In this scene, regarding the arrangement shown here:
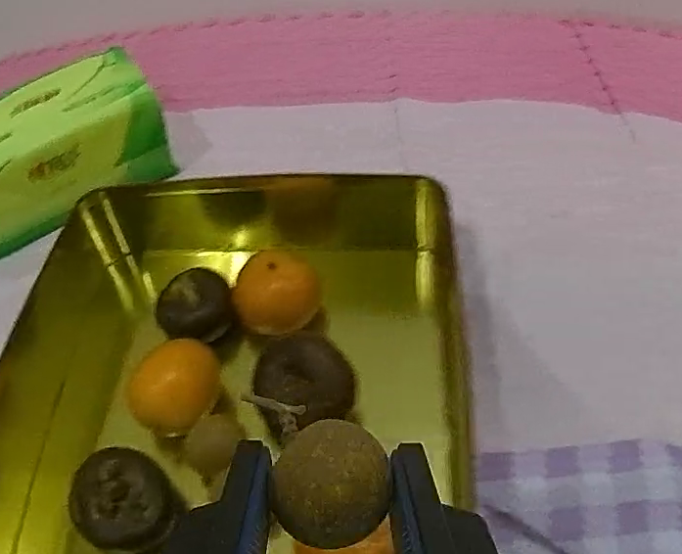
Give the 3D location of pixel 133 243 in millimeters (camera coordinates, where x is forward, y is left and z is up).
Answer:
(304, 109, 18)

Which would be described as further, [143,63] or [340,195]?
[143,63]

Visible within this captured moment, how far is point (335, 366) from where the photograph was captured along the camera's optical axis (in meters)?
0.226

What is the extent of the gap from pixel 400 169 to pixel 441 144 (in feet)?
0.132

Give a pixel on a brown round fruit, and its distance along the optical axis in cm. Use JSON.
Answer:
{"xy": [332, 492], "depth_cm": 10.4}

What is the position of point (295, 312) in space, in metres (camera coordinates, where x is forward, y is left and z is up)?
(0.256, 0.020, -0.015)

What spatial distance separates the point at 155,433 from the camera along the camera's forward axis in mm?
225

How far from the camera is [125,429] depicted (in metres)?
0.244

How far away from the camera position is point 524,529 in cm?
21.3

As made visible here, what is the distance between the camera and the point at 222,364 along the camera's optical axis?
0.262 meters

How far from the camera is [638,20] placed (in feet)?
1.544

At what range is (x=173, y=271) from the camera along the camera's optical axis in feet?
0.983

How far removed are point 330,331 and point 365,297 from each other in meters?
0.024

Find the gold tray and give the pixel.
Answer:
(447, 344)

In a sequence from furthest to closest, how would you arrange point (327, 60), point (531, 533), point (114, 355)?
point (327, 60), point (114, 355), point (531, 533)

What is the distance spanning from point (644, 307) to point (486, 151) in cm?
15.1

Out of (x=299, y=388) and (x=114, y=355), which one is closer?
(x=299, y=388)

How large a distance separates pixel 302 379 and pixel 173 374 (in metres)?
0.050

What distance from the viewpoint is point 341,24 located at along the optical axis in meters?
0.503
